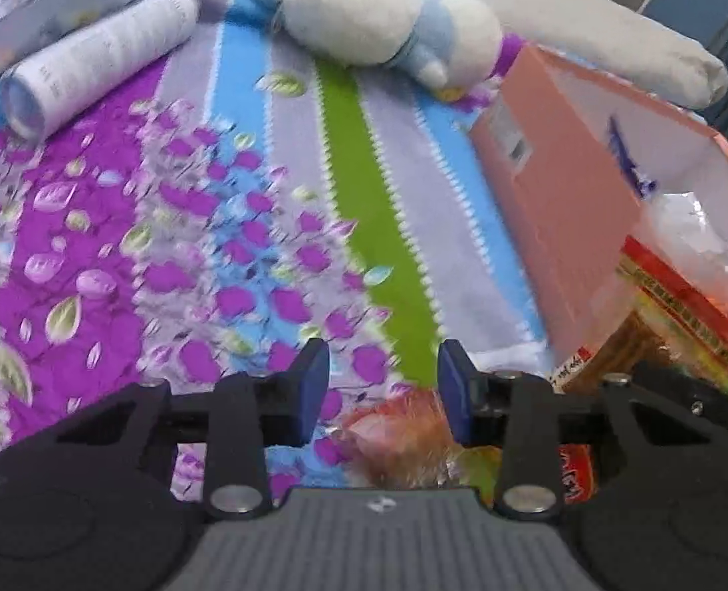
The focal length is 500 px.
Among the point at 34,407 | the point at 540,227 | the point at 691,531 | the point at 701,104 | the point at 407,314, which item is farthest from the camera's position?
the point at 701,104

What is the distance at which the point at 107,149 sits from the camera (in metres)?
0.300

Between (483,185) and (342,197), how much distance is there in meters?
0.133

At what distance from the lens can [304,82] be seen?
42.4cm

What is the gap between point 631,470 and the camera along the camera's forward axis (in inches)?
2.45

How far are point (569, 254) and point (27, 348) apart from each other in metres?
0.341

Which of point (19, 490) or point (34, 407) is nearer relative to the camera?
point (19, 490)

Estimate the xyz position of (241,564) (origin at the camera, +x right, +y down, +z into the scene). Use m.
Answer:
(-0.015, 0.033, 0.052)

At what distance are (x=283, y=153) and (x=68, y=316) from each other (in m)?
0.207

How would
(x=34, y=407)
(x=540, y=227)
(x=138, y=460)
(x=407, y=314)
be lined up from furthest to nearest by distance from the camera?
(x=540, y=227) → (x=407, y=314) → (x=34, y=407) → (x=138, y=460)

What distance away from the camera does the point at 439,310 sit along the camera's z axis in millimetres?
321

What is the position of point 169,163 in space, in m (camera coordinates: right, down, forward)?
(-0.134, -0.088, 0.316)

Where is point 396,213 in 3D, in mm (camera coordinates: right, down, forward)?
(24, -60, 363)

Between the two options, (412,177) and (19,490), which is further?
(412,177)

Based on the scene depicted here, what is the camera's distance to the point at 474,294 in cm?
33.5

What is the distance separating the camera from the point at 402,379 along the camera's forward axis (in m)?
0.281

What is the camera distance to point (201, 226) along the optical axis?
29.6cm

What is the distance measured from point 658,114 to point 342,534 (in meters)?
0.577

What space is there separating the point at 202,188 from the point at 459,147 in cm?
24.3

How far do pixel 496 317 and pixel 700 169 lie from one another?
1.422 feet

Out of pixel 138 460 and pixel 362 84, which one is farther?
pixel 362 84

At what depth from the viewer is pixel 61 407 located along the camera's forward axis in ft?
0.665

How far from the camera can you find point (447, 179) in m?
0.406
